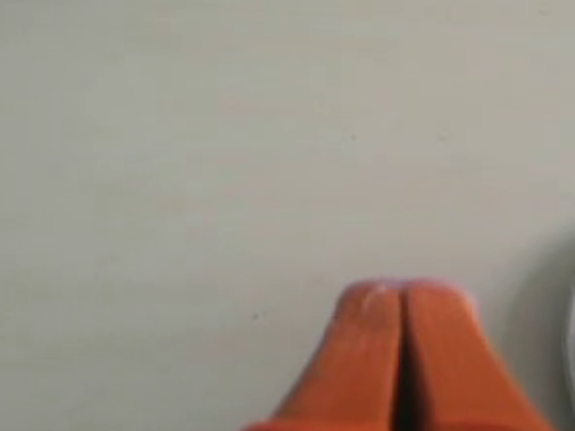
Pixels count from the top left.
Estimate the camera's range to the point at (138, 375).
~14.2 in
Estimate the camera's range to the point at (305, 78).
~20.3 in
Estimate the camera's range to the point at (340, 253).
~16.1 in
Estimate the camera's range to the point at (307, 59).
~20.9 in
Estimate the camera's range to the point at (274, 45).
~21.3 in
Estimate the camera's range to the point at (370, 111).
~19.4 in
